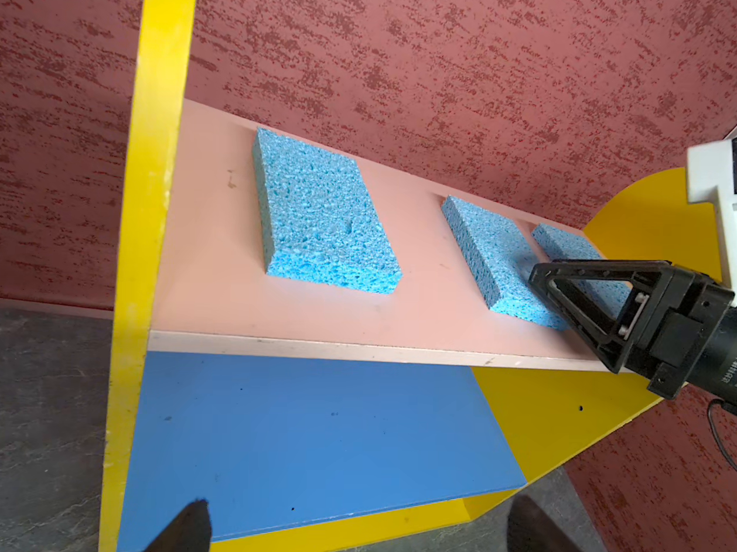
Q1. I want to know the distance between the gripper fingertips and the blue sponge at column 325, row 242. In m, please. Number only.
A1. 0.143

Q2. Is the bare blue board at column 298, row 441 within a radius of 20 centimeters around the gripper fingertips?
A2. No

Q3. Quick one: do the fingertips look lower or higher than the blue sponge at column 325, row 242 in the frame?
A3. Lower

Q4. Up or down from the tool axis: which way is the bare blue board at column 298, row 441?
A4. down

